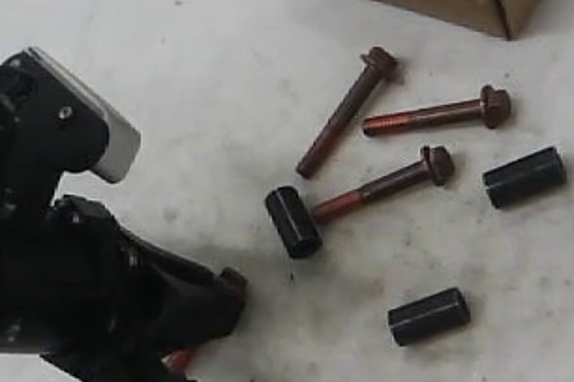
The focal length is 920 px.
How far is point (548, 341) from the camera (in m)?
0.401
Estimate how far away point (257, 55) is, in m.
0.504
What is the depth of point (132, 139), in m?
0.358
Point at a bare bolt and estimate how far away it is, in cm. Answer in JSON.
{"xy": [436, 167], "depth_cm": 42.8}
